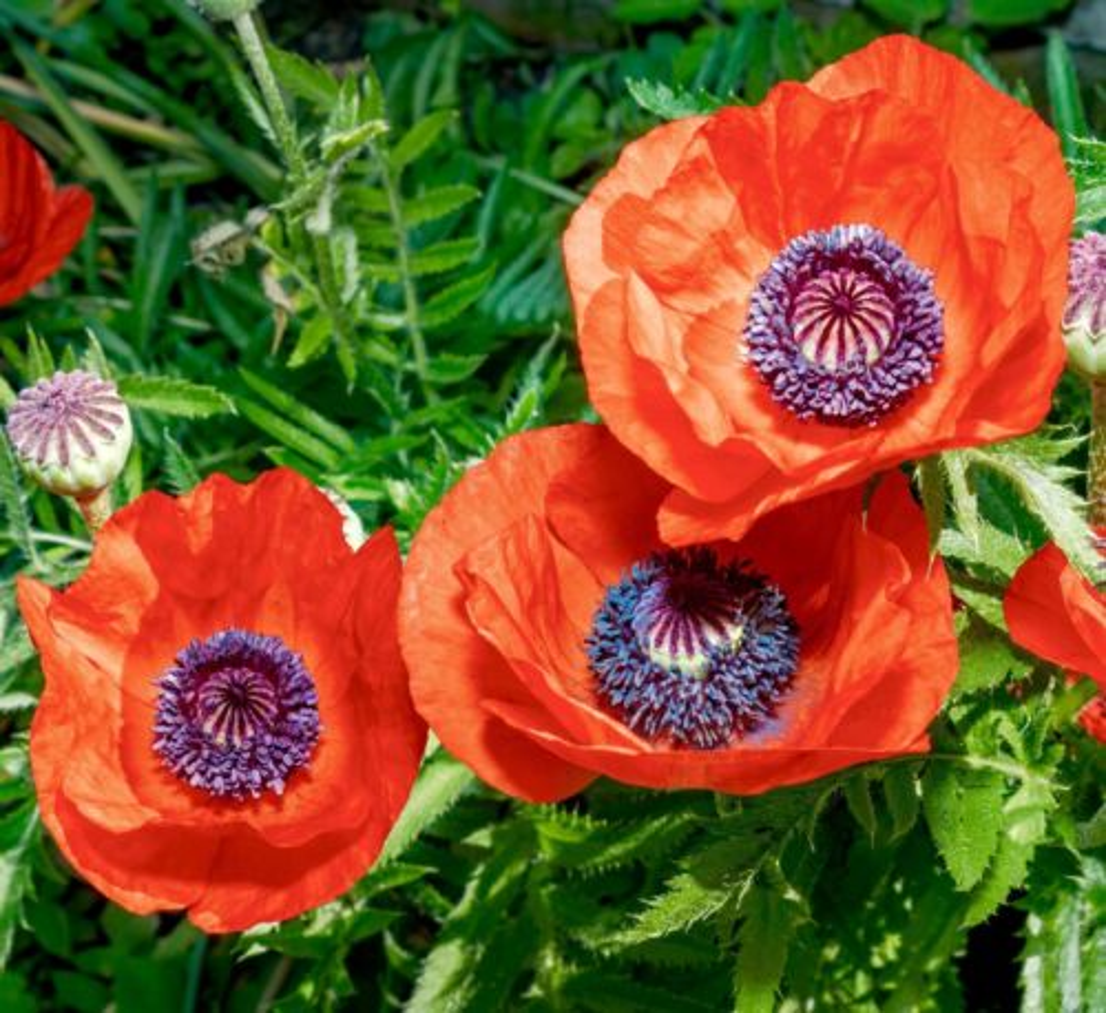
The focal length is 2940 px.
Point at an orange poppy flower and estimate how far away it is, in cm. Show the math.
Location: (666, 629)
Edge pixels: (401, 607), (954, 651)
Size in the image = √((954 − 401)² + (651 − 607)²) = 555 px
Actual size ≈ 11.7 cm
Distance from the camera = focal length × actual size ÷ size in the image = 2940 × 11.7 ÷ 555 = 62.0 cm
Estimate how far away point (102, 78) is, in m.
1.019
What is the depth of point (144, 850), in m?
0.657
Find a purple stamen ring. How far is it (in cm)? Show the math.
Location: (693, 649)
Edge pixels: (589, 640), (797, 658)
Size in the image = √((797 − 589)² + (658 − 640)²) = 209 px
Actual size ≈ 4.5 cm
Distance from the camera = focal length × actual size ÷ size in the image = 2940 × 4.5 ÷ 209 = 63.3 cm
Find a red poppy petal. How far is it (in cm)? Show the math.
Location: (450, 624)
Edge pixels: (476, 770), (503, 443)
Size in the image = √((503 − 476)² + (770 − 443)²) = 328 px
Actual size ≈ 6.8 cm
Distance from the camera = focal length × actual size ÷ size in the image = 2940 × 6.8 ÷ 328 = 61.0 cm
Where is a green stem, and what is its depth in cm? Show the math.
Location: (297, 175)
Edge pixels: (244, 16), (350, 374)
Size in the image = √((350 − 244)² + (374 − 16)²) = 373 px
Actual size ≈ 9.5 cm
Distance from the camera = focal length × actual size ÷ size in the image = 2940 × 9.5 ÷ 373 = 74.9 cm
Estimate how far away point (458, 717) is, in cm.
60.9
